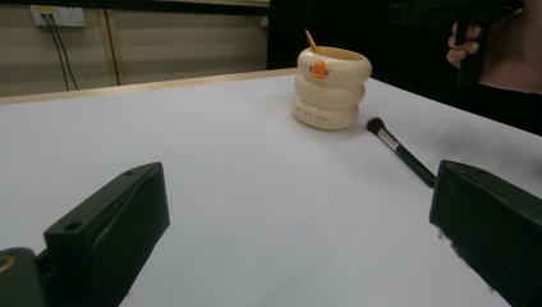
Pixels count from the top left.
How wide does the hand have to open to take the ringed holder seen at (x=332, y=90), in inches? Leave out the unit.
3.8
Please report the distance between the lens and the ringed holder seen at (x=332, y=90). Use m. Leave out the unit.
0.364
